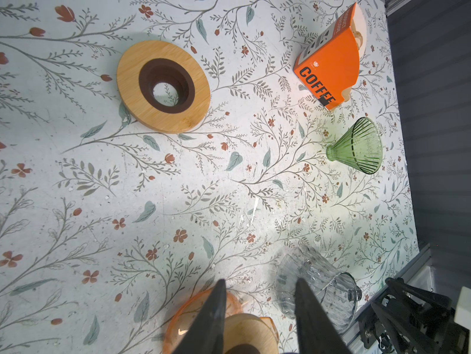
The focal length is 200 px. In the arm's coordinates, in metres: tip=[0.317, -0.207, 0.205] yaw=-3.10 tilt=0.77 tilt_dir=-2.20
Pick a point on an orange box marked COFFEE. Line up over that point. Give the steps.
Orange box marked COFFEE: at (329, 67)
Spot straight below the gripper: (181, 234)
Gap right in the image: about 0.216 m
Gap up in the image: about 0.249 m
Image right, in the arm's axes = (cos(yaw), sin(yaw)) = (cos(-3.10), sin(-3.10)) = (-0.999, -0.042)
Image up, in the arm's axes = (-sin(yaw), cos(yaw)) = (0.042, -0.999)
Move = gap right * image right + gap up * image up = 0.216 * (-0.999, -0.042) + 0.249 * (0.042, -0.999) = (-0.205, -0.258) m
New position = tip + move = (0.317, -0.207) + (-0.205, -0.258) = (0.112, -0.465) m
Distance to move = sqrt((-0.205)^2 + (-0.258)^2) = 0.330 m
Lined up before the move (within 0.02 m)? 0.330 >= 0.02, so no
